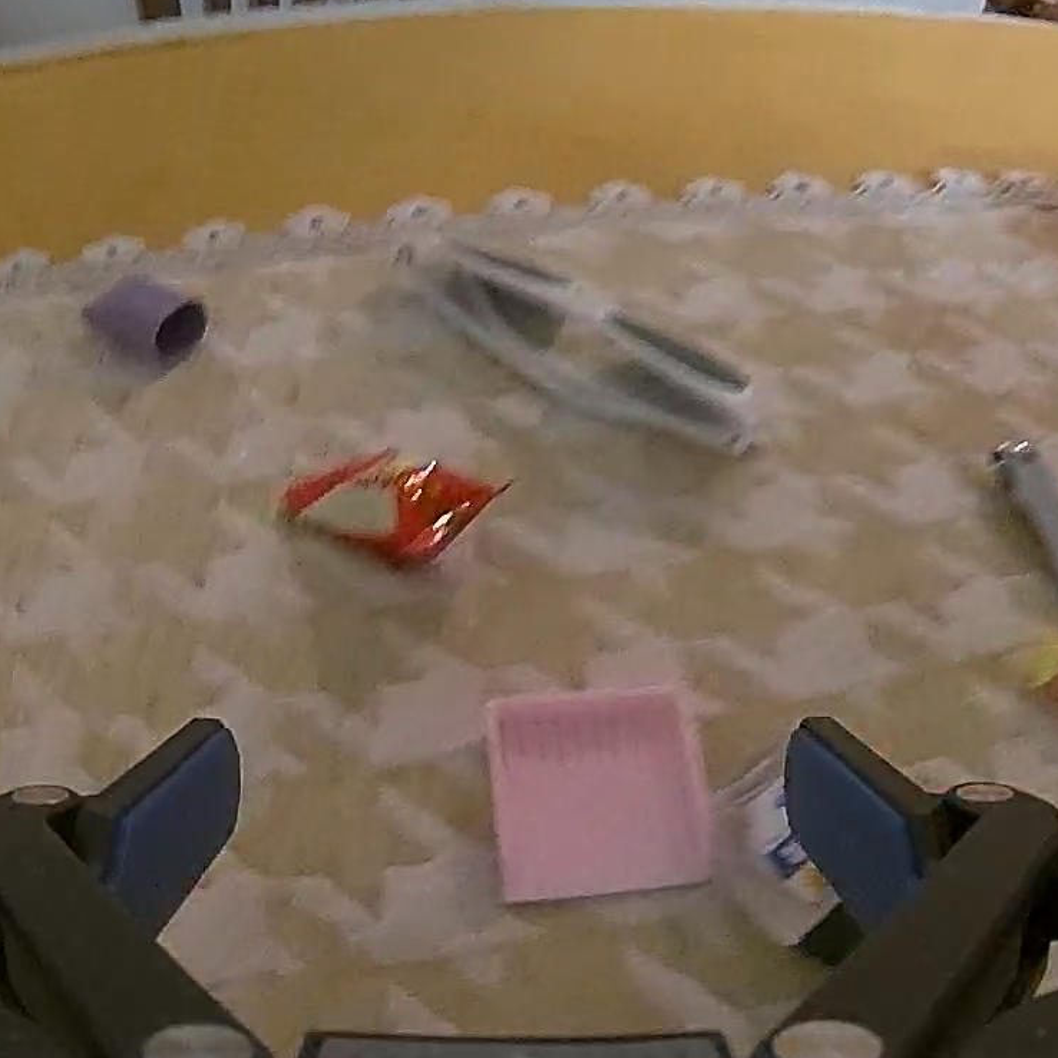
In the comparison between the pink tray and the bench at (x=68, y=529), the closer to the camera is the pink tray.
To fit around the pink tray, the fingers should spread two inches.
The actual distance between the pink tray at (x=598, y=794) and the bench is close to six inches.
